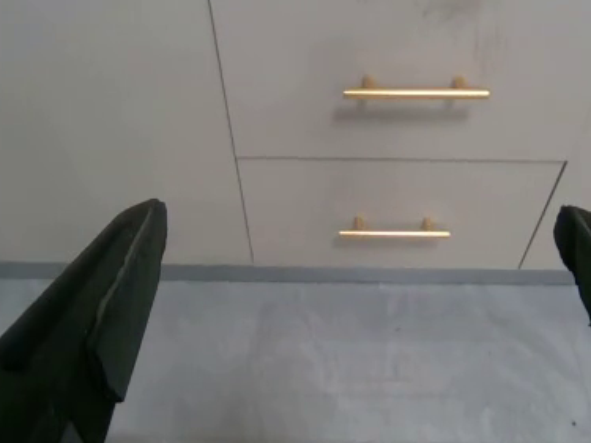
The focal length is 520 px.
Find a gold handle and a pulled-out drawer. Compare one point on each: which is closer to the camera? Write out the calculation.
Gold handle: at (369, 92), depth ≈ 55.2 cm
Pulled-out drawer: at (421, 213), depth ≈ 72.3 cm
Depths: 55.2 < 72.3
Answer: gold handle
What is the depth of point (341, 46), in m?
0.53
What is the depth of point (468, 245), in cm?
78.1
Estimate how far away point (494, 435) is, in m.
0.73
